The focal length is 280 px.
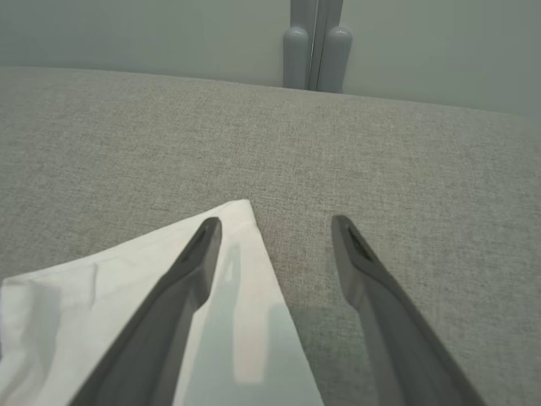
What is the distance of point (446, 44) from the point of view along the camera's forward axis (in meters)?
0.399

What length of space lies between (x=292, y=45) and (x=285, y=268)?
1.337ft

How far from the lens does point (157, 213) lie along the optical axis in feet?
0.484

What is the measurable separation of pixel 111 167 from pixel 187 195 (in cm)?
5.2

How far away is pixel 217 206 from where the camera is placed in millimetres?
150

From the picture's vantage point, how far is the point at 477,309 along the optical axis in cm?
12.8

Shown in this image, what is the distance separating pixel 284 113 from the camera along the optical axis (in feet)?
0.629

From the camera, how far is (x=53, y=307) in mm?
122

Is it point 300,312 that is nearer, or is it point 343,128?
point 300,312

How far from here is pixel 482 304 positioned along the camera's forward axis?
129 mm

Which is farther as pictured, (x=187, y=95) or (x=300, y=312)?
(x=187, y=95)

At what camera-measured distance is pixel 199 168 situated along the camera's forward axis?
0.535ft

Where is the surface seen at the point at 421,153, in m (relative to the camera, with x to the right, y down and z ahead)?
(0.095, -0.031, 0.175)

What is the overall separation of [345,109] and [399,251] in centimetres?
10.5

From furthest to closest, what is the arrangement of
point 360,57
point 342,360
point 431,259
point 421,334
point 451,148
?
1. point 360,57
2. point 451,148
3. point 431,259
4. point 342,360
5. point 421,334

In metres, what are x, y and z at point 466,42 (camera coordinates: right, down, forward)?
(0.279, -0.229, 0.390)

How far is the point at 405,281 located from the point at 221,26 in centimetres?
44.7

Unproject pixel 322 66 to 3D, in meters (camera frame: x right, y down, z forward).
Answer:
(0.087, -0.228, 0.466)

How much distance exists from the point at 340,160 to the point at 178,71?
1.494 ft

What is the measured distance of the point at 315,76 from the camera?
1.597 ft

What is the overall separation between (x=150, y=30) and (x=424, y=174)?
48.1 cm

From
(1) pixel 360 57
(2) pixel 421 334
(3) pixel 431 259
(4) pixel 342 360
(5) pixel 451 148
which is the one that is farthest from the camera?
(1) pixel 360 57

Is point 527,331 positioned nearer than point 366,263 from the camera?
No
